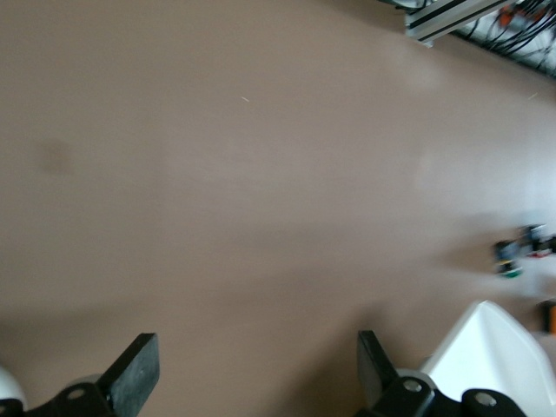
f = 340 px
**Question:** Checking: how far is pixel (139,343) from my camera right now? Tell me briefly.
**Answer:** 13.8cm or so.

**Question:** Is the camera more than 70cm away from pixel (423,117)?
**Answer:** No

**Question:** which is deeper pixel (41,165) or pixel (360,123)
Tell me briefly.
**Answer:** Pixel (360,123) is the farther one.

